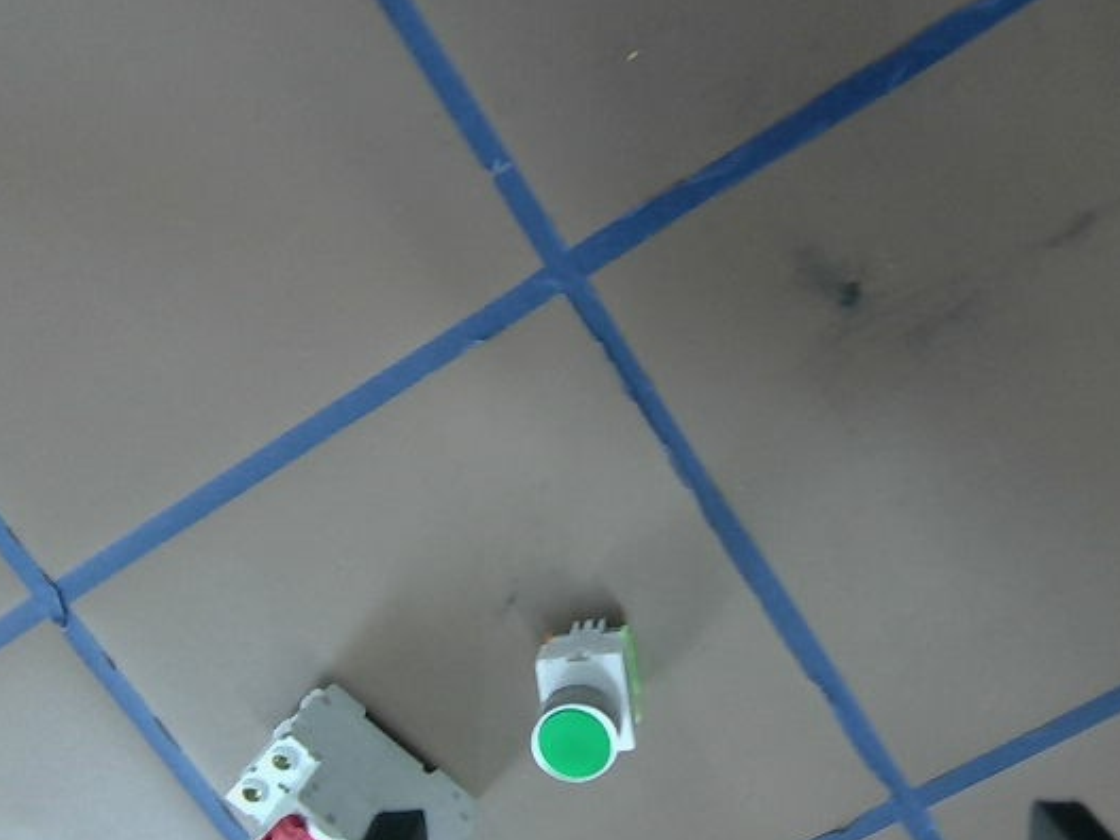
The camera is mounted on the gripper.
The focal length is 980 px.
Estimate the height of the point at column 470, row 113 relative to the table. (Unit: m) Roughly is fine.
0.00 m
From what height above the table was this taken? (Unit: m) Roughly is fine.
0.31 m
